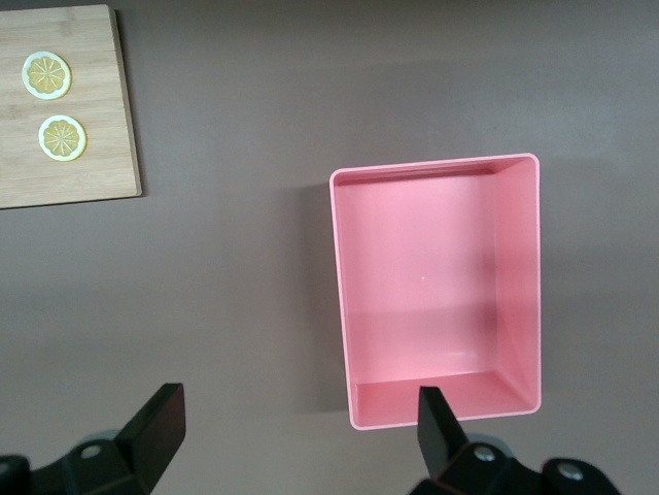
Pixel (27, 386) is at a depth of 58.2 centimetres.
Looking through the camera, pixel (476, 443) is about 10.7 centimetres away.
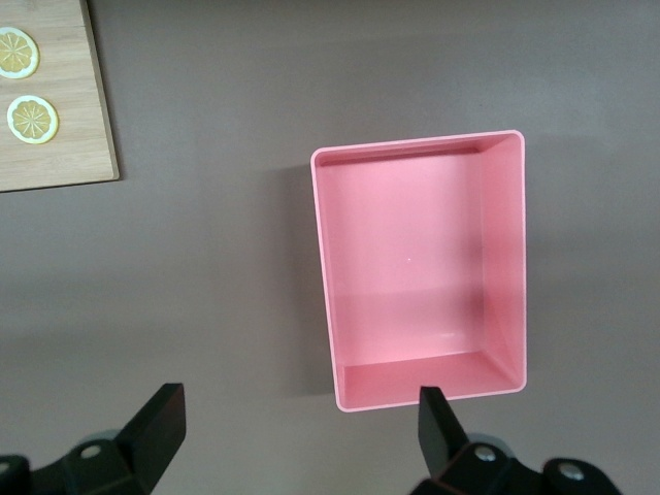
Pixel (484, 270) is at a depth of 57.1 centimetres.
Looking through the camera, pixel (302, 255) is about 56.0 centimetres away.
